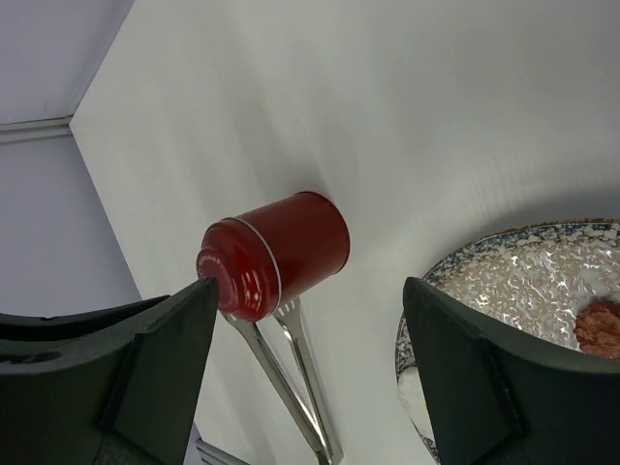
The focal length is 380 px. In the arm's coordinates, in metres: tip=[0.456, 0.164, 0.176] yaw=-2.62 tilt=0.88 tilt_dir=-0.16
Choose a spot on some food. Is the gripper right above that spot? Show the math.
Food: pixel (597, 329)
Where the gripper would land: (469, 204)
Error right in the image ~ 0.086 m
Error up in the image ~ -0.055 m
Image right, in the arm's axes = (cos(yaw), sin(yaw)) = (cos(-2.62), sin(-2.62)) = (-0.867, -0.498)
Image up, in the arm's axes = (-sin(yaw), cos(yaw)) = (0.498, -0.867)
Move = error right * image right + error up * image up = 0.086 * (-0.867, -0.498) + (-0.055) * (0.498, -0.867) = (-0.102, 0.005) m
Target = tip + move = (0.456, 0.164) + (-0.102, 0.005) = (0.354, 0.169) m
Length of the move = sqrt((-0.102)**2 + 0.005**2) = 0.102 m
Lined up (within 0.02 m)? 0.102 >= 0.02, so no
